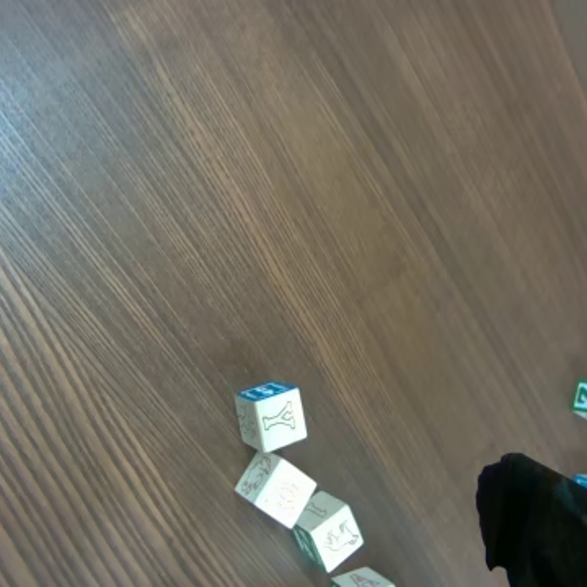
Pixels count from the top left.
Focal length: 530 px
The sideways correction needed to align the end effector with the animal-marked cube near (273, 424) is 2.0 cm right.
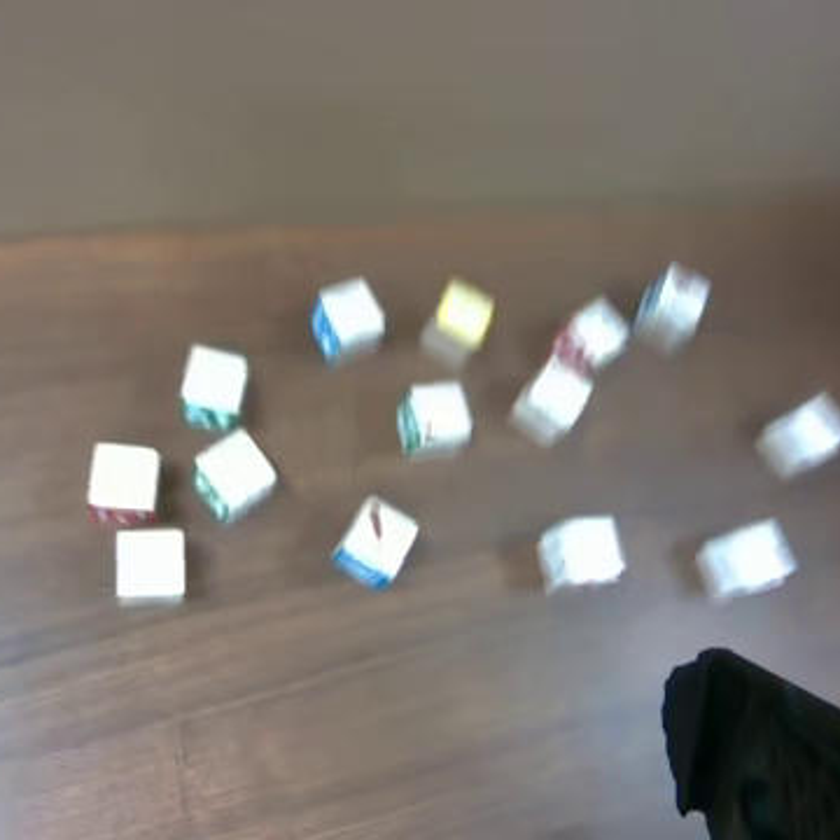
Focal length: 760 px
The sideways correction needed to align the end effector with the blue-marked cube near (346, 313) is 1.3 cm right.
